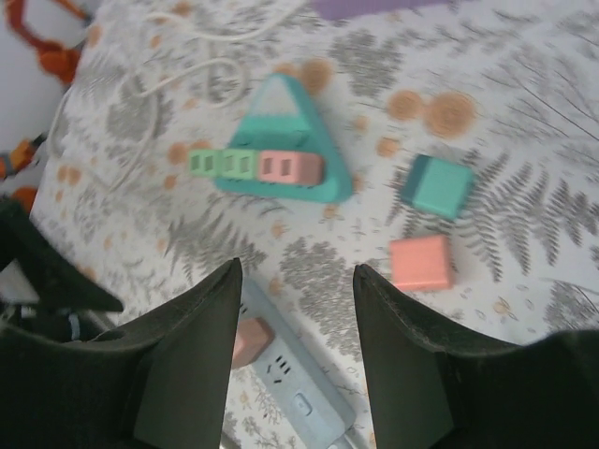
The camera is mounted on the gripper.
distance from the strip seen at (304, 398) to the spot at pixel (52, 318)? Reply in plain English.
The strip seen at (304, 398) and the spot at pixel (52, 318) sit about 40.5 centimetres from each other.
What's the depth to the strip seen at (304, 398)? Reply in plain English.
The range from the camera to the strip seen at (304, 398) is 31.2 centimetres.
What's the spatial distance between the spot at pixel (345, 336) and the spot at pixel (29, 241)? Reply in plain English.
Straight-line distance, the spot at pixel (345, 336) to the spot at pixel (29, 241): 27.1 centimetres.
Please verify whether the lens is less than 8 centimetres from the spot at pixel (81, 369). (yes/no)
Yes
What depth does the camera see the spot at pixel (52, 318) at? Reply in plain English.
The spot at pixel (52, 318) lies at roughly 51.2 centimetres from the camera.
